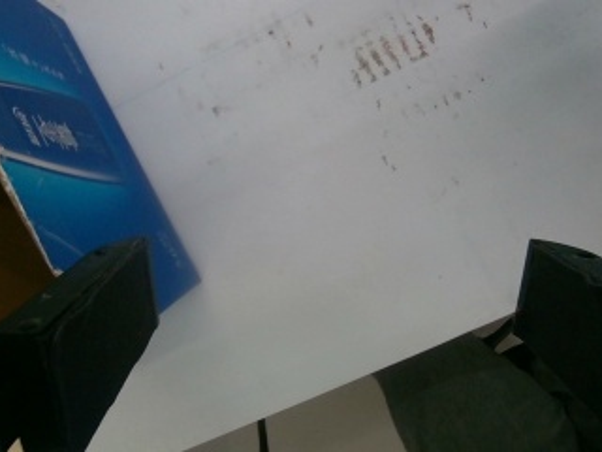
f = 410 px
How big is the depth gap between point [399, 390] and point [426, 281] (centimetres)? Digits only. 13.5
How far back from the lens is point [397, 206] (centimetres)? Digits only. 34.0
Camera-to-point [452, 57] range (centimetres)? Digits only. 32.6
